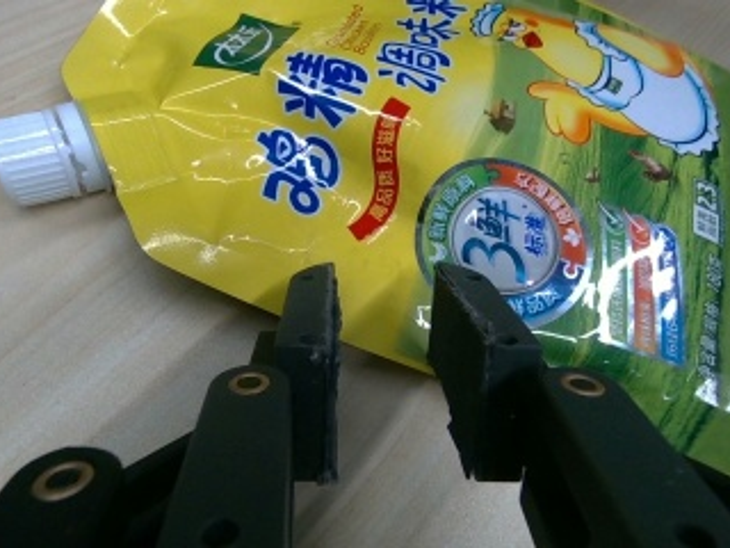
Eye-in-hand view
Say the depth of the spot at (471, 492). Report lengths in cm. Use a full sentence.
Looking through the camera, the spot at (471, 492) is about 11.4 centimetres away.
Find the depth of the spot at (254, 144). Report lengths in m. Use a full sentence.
The spot at (254, 144) has a depth from the camera of 0.117 metres.
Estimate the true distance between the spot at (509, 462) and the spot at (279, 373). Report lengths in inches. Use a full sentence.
The 3D distance between the spot at (509, 462) and the spot at (279, 373) comes to 1.5 inches.
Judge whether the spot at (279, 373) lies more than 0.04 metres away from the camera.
yep
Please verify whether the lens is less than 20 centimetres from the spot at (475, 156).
yep
